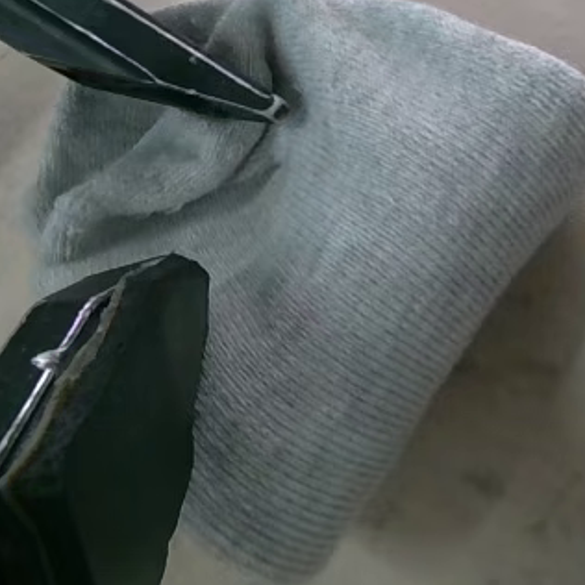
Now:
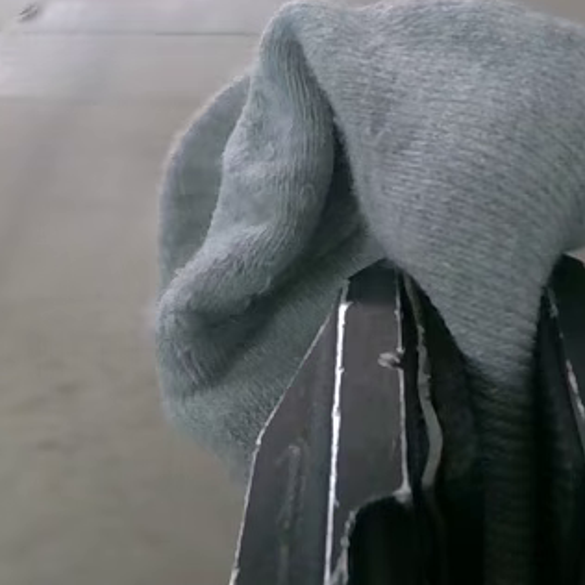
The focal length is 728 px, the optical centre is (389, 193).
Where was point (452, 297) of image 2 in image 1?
moved
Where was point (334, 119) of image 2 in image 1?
moved
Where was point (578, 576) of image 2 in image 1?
on the gripper
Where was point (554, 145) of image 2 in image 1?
moved
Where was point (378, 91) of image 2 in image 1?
moved
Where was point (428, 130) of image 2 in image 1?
moved
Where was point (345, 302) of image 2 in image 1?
on the gripper
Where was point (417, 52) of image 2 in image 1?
moved
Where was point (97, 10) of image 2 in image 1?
out of view
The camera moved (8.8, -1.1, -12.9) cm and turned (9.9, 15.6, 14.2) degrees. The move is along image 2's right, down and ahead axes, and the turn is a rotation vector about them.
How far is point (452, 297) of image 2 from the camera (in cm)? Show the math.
In image 1: it moved, so can't triangulate
Depth ~ 7.3 cm
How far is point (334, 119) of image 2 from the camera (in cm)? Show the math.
In image 1: it moved, so can't triangulate
Depth ~ 9.6 cm
